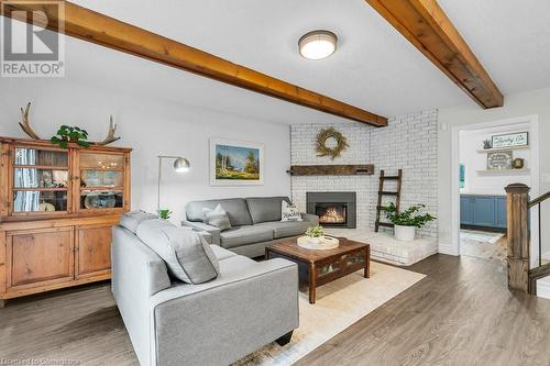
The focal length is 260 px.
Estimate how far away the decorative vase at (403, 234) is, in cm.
420.1
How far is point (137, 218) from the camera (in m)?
2.188
